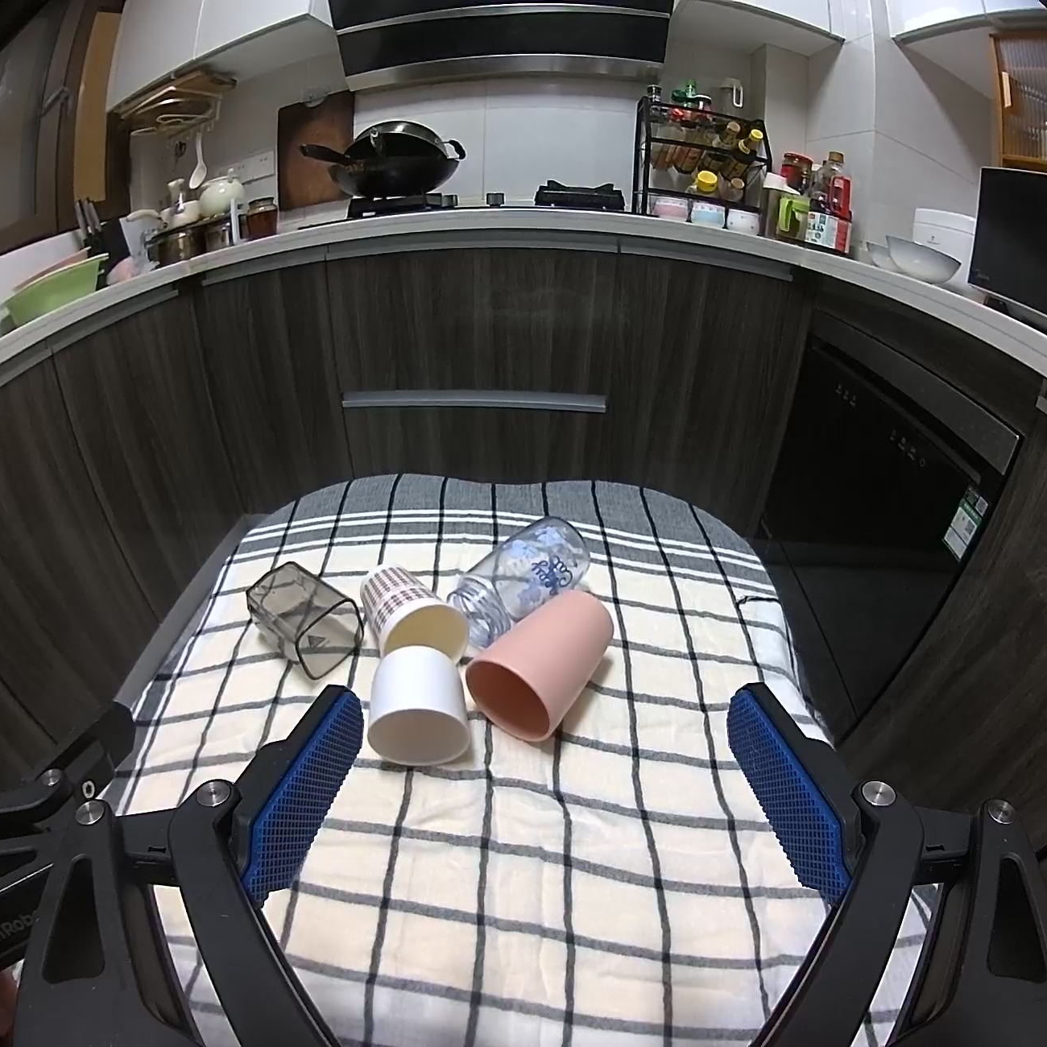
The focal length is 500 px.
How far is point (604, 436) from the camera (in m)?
1.049
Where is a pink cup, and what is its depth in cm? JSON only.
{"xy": [530, 677], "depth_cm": 30.2}
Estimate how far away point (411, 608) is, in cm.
34.6
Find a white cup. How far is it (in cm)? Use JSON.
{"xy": [418, 725], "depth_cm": 29.0}
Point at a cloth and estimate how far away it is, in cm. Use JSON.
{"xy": [597, 885], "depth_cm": 25.3}
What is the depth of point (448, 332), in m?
0.919
